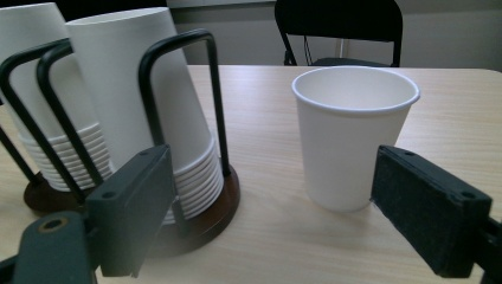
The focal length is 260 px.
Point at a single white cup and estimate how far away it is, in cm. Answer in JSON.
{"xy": [351, 134], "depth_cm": 14.7}
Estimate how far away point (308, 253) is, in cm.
16.6
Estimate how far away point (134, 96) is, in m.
0.135
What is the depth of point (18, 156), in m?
0.219
